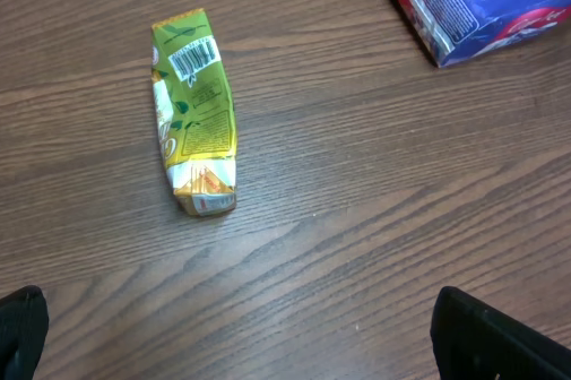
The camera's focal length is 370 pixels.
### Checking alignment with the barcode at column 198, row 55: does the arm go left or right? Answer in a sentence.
To grasp the barcode at column 198, row 55, the jaws have to slide left.

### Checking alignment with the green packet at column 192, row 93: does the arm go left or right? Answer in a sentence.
To grasp the green packet at column 192, row 93, the jaws have to slide left.

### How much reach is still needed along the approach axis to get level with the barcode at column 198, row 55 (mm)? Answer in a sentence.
Depth-wise, along the approach, the barcode at column 198, row 55 lies in front of the fingers by 179 millimeters.

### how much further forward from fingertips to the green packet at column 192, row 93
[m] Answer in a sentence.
To be level with the green packet at column 192, row 93, the gripper must still advance 0.169 meters.

